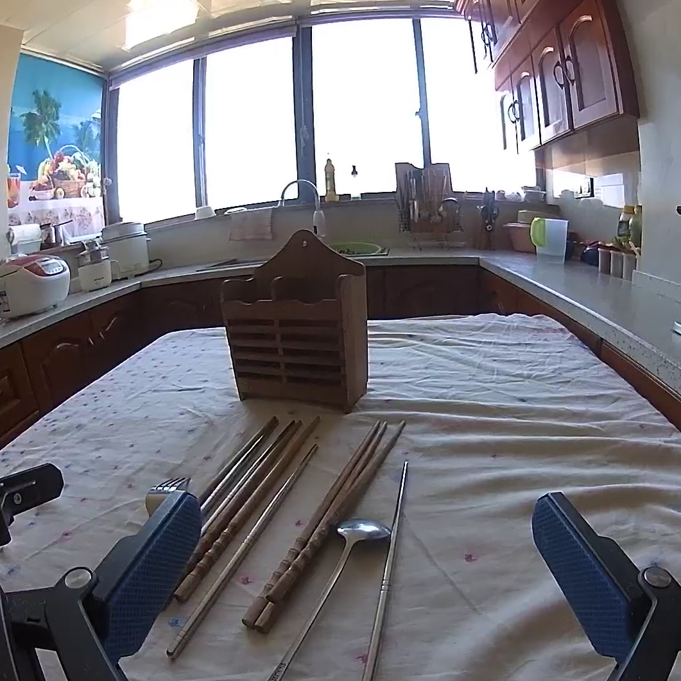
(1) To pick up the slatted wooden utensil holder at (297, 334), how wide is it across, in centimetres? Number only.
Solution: 15.8
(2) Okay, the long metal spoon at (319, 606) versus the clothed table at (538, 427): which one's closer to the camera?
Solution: long metal spoon
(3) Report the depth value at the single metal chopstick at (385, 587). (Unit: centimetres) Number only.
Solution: 19.8
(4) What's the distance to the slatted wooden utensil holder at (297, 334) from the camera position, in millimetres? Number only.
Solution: 389
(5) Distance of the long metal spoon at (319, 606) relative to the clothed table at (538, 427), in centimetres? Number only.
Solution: 25.7
